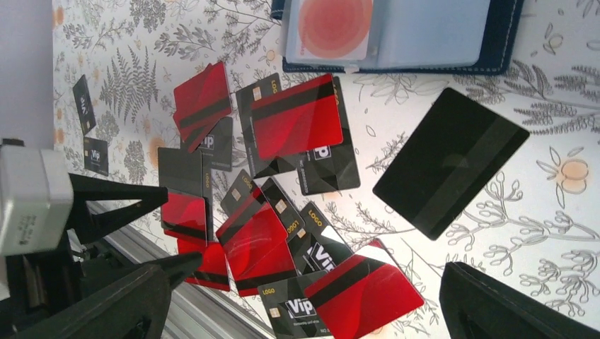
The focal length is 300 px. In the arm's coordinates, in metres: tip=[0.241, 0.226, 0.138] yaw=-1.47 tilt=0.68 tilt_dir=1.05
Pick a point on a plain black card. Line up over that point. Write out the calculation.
Plain black card: at (463, 141)
Where the gripper would land: (418, 210)
Error right in the image ≈ 0.027 m
Error up in the image ≈ 0.046 m
Image right, in the arm's axes = (cos(yaw), sin(yaw)) = (cos(-1.47), sin(-1.47)) = (0.101, -0.995)
Image up, in the arm's axes = (-sin(yaw), cos(yaw)) = (0.995, 0.101)
Move = error right · image right + error up · image up = 0.027 · (0.101, -0.995) + 0.046 · (0.995, 0.101) = (0.048, -0.022) m
Goal = tip + move = (0.241, 0.226) + (0.048, -0.022) = (0.289, 0.204) m
Length of the move = √(0.048² + (-0.022)²) = 0.053 m
Lined up to begin with (within 0.02 m)? 0.053 ≥ 0.02, so no
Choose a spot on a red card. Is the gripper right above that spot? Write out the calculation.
Red card: at (365, 287)
Where the gripper would land: (418, 210)
Error right in the image ≈ -0.037 m
Error up in the image ≈ -0.063 m
Image right, in the arm's axes = (cos(yaw), sin(yaw)) = (cos(-1.47), sin(-1.47)) = (0.101, -0.995)
Image up, in the arm's axes = (-sin(yaw), cos(yaw)) = (0.995, 0.101)
Move = error right · image right + error up · image up = -0.037 · (0.101, -0.995) + (-0.063) · (0.995, 0.101) = (-0.066, 0.030) m
Goal = tip + move = (0.241, 0.226) + (-0.066, 0.030) = (0.175, 0.256) m
Length of the move = √((-0.066)² + 0.030²) = 0.072 m
Lined up (within 0.02 m)? 0.072 ≥ 0.02, so no
